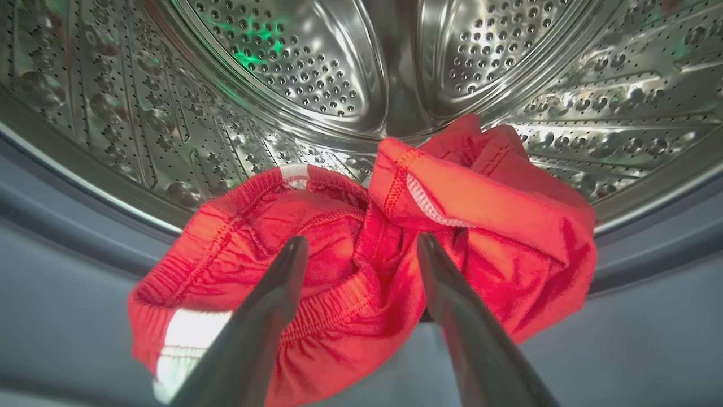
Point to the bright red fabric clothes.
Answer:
(496,226)

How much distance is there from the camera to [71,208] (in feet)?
0.413

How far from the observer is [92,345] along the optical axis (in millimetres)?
107

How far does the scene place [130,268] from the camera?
134 millimetres

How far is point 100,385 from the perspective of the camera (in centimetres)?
10.3

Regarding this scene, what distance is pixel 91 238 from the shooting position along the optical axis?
0.127 meters

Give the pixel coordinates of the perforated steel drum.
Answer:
(294, 57)

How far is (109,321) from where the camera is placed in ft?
0.381
